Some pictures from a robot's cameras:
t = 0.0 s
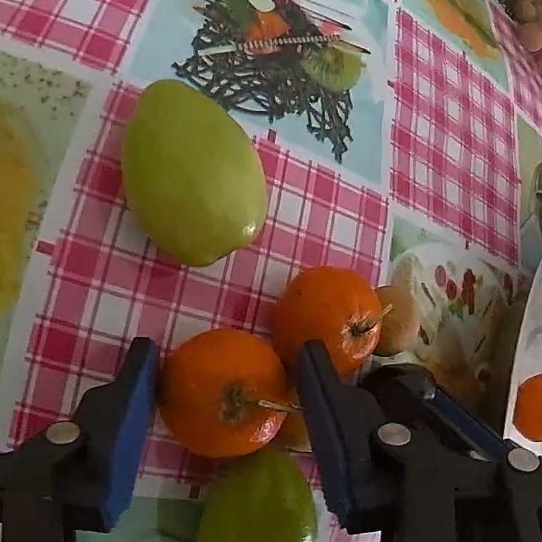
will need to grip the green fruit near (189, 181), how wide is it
About 39 mm

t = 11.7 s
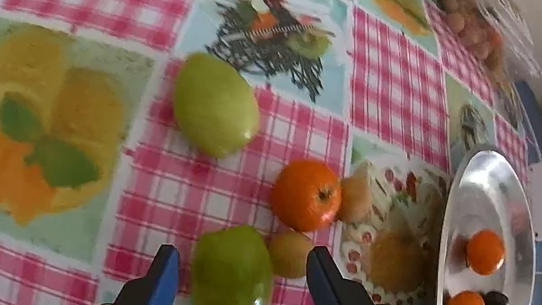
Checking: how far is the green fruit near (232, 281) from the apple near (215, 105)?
About 76 mm

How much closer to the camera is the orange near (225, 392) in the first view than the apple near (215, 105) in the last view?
28 mm

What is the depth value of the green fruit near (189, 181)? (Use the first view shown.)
About 112 mm

